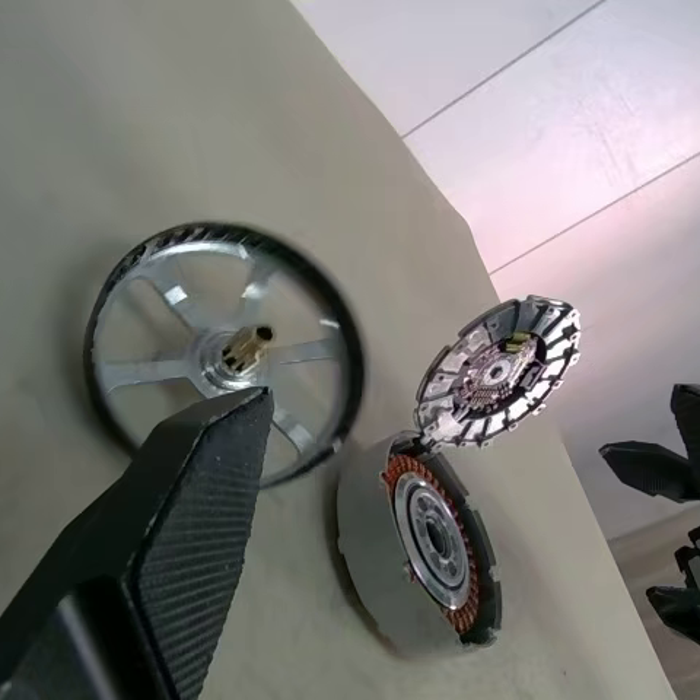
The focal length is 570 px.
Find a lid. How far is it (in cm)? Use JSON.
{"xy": [493, 378], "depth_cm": 26.8}
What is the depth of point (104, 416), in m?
0.150
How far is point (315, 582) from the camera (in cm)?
20.2
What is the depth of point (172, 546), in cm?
6.3
